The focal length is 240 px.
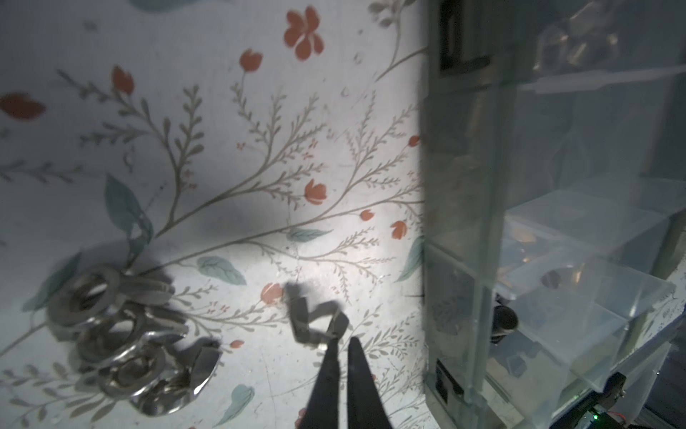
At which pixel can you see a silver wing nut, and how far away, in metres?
(315, 323), 0.138 metres

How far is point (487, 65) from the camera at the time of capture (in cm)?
8.2

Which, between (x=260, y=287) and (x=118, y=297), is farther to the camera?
(x=260, y=287)

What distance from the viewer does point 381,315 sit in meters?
0.16

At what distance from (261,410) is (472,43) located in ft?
0.65

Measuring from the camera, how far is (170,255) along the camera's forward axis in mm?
100

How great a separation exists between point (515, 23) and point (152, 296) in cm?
15.6

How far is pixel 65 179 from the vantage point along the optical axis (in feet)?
0.27

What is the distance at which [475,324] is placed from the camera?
0.381ft

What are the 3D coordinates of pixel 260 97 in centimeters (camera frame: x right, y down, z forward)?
(-3.3, -4.3, 9.5)

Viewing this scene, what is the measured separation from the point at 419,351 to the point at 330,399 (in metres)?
0.14

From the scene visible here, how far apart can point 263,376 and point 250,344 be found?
0.02 metres

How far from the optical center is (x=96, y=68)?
7.6 cm

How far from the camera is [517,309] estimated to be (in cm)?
16.6

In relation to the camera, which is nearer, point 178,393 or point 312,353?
point 178,393

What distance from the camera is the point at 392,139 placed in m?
0.12

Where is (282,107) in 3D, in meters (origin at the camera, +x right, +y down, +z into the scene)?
(-0.025, -0.041, 0.099)

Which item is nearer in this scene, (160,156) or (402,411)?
(160,156)
